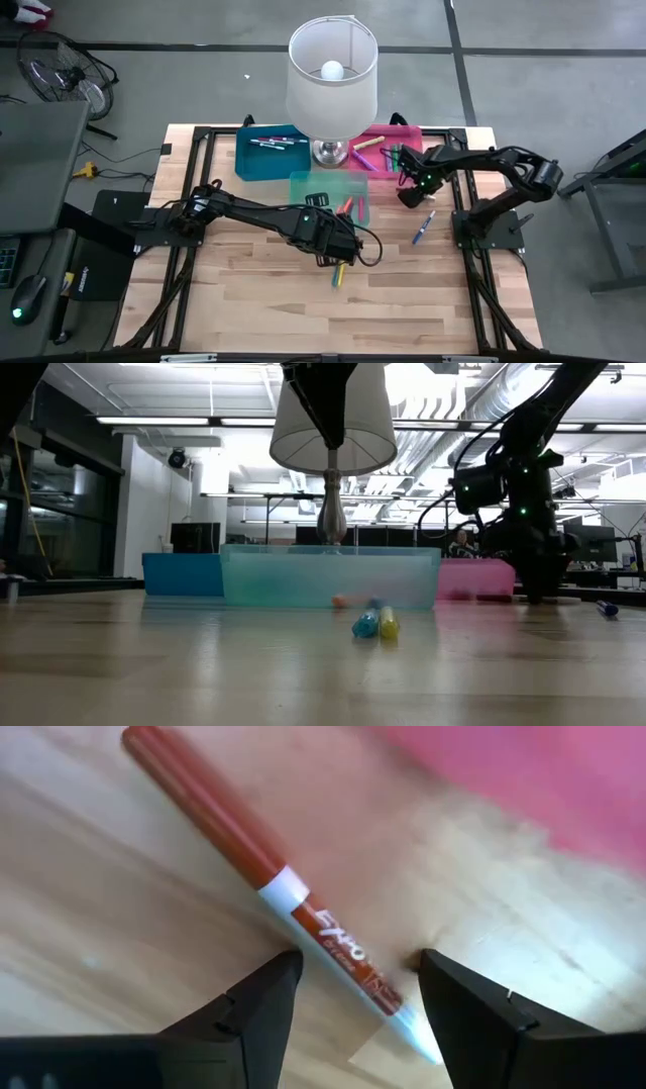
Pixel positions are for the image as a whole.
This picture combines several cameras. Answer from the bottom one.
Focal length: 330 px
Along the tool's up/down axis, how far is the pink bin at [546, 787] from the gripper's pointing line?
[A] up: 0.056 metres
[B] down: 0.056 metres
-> A
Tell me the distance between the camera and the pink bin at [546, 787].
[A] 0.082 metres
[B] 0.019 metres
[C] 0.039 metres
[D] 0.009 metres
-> A
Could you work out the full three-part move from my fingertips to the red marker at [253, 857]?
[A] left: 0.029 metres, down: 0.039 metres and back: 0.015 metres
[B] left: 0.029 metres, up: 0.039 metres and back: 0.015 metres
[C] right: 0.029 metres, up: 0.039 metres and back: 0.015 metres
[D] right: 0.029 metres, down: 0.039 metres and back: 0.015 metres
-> B
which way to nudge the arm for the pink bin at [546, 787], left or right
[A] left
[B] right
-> B
